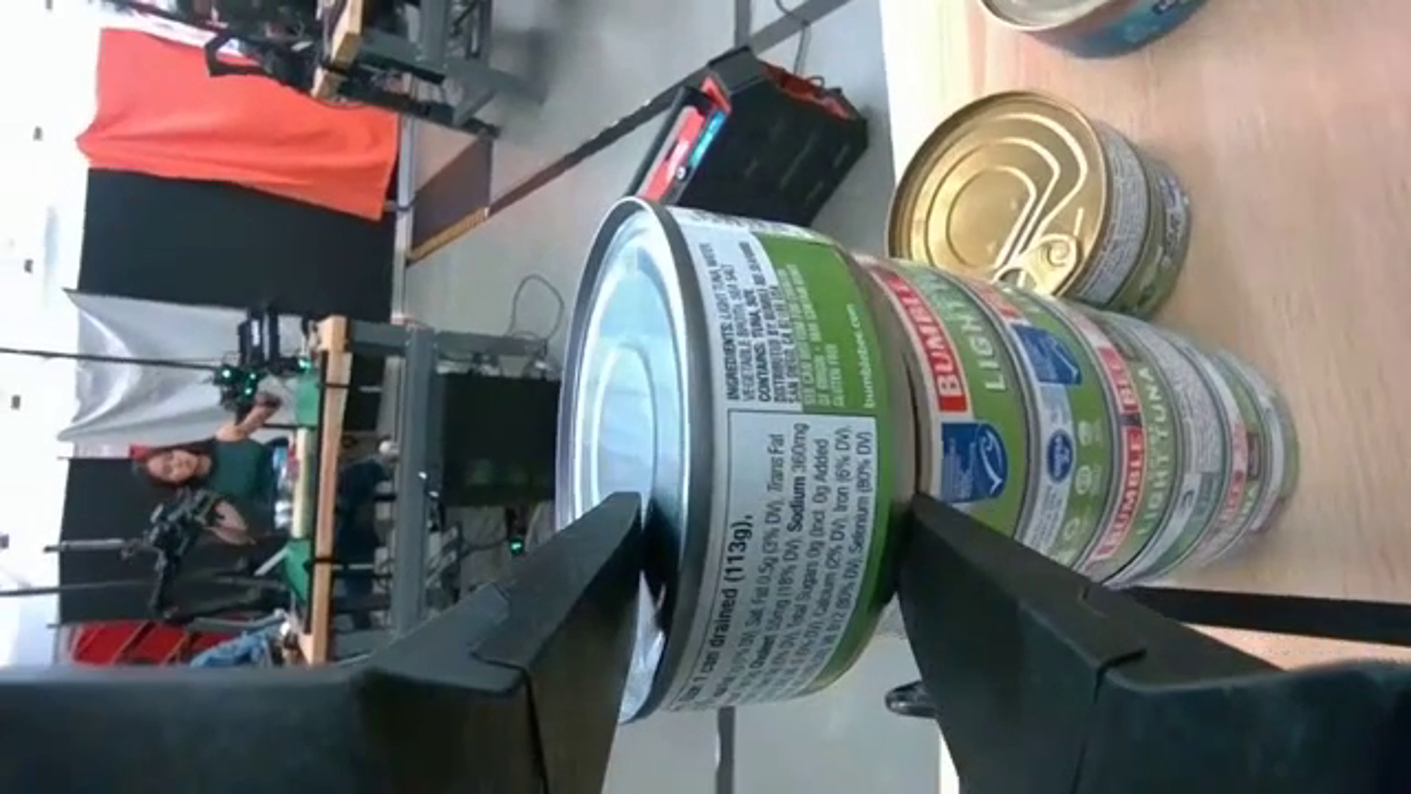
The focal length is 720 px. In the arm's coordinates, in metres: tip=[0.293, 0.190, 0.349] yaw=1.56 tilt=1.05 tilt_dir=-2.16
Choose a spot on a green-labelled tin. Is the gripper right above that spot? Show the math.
Green-labelled tin: at (1070, 417)
Spot straight below the gripper: (1163, 519)
Gap right in the image ≈ 0.012 m (measured in the arm's xy plane; from this camera angle, the point appears left of the landing spot)
Gap up in the image ≈ 0.020 m
Image right, in the arm's axes = (cos(yaw), sin(yaw)) = (cos(1.56), sin(1.56)) = (0.011, 1.000)
Image up, in the arm's axes = (-sin(yaw), cos(yaw)) = (-1.000, 0.011)
Move = gap right · image right + gap up · image up = 0.012 · (0.011, 1.000) + 0.020 · (-1.000, 0.011) = (-0.020, 0.012) m
Goal = tip + move = (0.293, 0.190) + (-0.020, 0.012) = (0.273, 0.202) m
Distance to move = √((-0.020)² + 0.012²) = 0.023 m
Lined up (within 0.02 m)? 0.023 ≥ 0.02, so no
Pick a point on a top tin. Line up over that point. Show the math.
Top tin: at (1002, 201)
Spot straight below the gripper: (1163, 519)
Gap right in the image ≈ -0.047 m
Gap up in the image ≈ 0.105 m
Image right, in the arm's axes = (cos(yaw), sin(yaw)) = (cos(1.56), sin(1.56)) = (0.011, 1.000)
Image up, in the arm's axes = (-sin(yaw), cos(yaw)) = (-1.000, 0.011)
Move = gap right · image right + gap up · image up = -0.047 · (0.011, 1.000) + 0.105 · (-1.000, 0.011) = (-0.106, -0.046) m
Goal = tip + move = (0.293, 0.190) + (-0.106, -0.046) = (0.187, 0.144) m
Distance to move = √((-0.106)² + (-0.046)²) = 0.116 m
Already lined up (within 0.02 m)? 0.116 ≥ 0.02, so no
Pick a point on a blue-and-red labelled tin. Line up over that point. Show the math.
Blue-and-red labelled tin: at (1090, 36)
Spot straight below the gripper: (1163, 519)
Gap right in the image ≈ -0.032 m
Gap up in the image ≈ 0.175 m
Image right, in the arm's axes = (cos(yaw), sin(yaw)) = (cos(1.56), sin(1.56)) = (0.011, 1.000)
Image up, in the arm's axes = (-sin(yaw), cos(yaw)) = (-1.000, 0.011)
Move = gap right · image right + gap up · image up = -0.032 · (0.011, 1.000) + 0.175 · (-1.000, 0.011) = (-0.175, -0.030) m
Goal = tip + move = (0.293, 0.190) + (-0.175, -0.030) = (0.118, 0.160) m
Distance to move = √((-0.175)² + (-0.030)²) = 0.178 m
Already lined up (within 0.02 m)? 0.178 ≥ 0.02, so no
